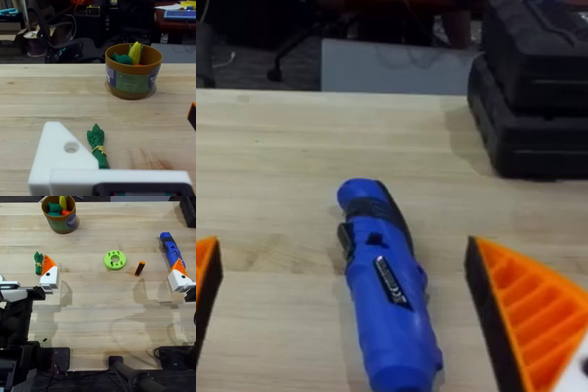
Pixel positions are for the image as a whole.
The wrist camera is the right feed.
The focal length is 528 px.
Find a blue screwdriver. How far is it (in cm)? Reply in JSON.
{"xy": [388, 299], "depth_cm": 32.6}
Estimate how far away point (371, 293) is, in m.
0.333
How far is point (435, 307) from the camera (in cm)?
37.7
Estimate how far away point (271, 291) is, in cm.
38.8
